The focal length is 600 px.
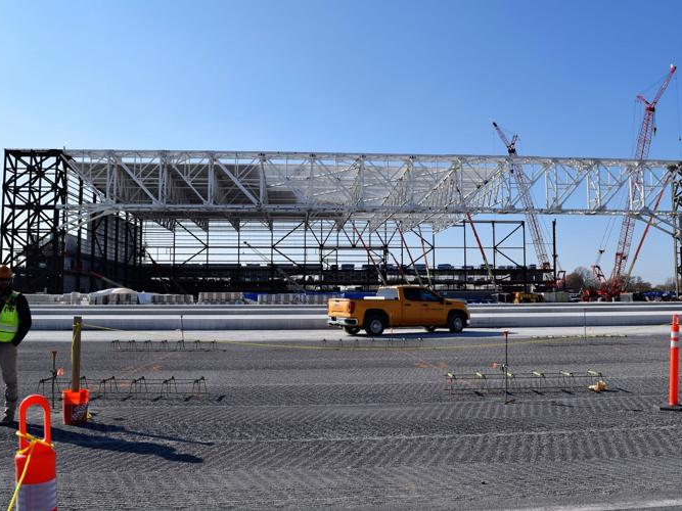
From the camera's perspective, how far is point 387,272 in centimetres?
6533

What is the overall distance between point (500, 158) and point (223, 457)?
42453mm

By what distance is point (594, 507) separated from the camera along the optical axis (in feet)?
15.7

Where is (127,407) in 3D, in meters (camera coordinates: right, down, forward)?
(-3.09, 2.19, 8.75)

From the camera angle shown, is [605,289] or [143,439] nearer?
[143,439]

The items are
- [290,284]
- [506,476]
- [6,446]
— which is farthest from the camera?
[290,284]

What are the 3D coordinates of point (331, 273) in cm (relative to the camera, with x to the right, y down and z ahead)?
(-101, 198, 6655)

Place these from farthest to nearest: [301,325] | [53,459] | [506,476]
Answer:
[301,325]
[506,476]
[53,459]

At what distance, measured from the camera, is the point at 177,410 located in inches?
336

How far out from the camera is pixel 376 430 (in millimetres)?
7276

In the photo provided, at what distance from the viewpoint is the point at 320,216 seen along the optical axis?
196 ft

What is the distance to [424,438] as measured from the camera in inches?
271

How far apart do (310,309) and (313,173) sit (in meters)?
16.3

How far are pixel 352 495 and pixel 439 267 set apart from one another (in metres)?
64.7

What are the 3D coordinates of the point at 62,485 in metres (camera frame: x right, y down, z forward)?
(-2.45, 2.03, 5.35)

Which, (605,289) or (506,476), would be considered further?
(605,289)

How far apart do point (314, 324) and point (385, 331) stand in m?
3.18

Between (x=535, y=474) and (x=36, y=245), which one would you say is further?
(x=36, y=245)

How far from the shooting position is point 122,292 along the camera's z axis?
46716 millimetres

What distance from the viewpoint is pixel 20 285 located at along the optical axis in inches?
1842

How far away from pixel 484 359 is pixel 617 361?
10.1 feet

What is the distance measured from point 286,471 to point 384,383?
518cm

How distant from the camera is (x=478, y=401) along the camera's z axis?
906 cm
